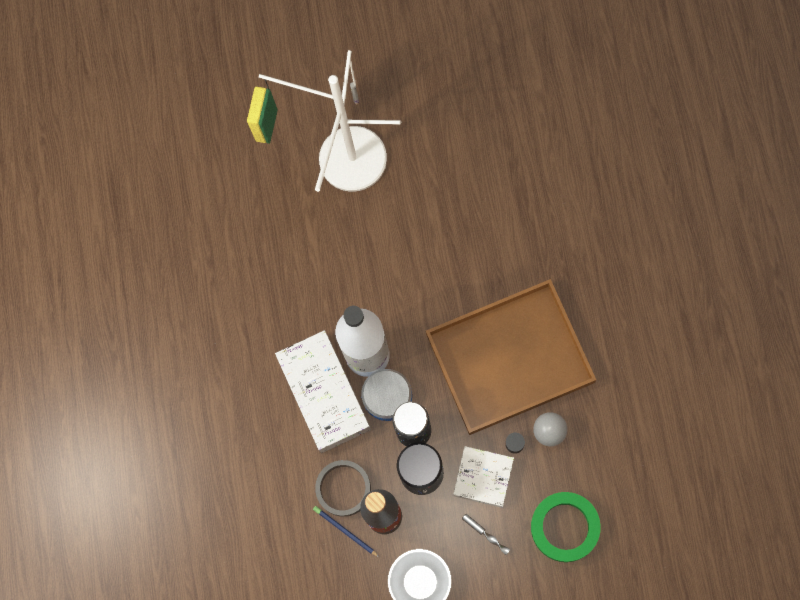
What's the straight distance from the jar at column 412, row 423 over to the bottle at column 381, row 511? 17 cm
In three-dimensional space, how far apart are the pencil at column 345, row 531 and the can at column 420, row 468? 19 cm
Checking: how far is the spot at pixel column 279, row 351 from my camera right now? 249 cm
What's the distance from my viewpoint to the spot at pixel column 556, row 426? 242 cm
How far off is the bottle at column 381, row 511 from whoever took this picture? 226 cm
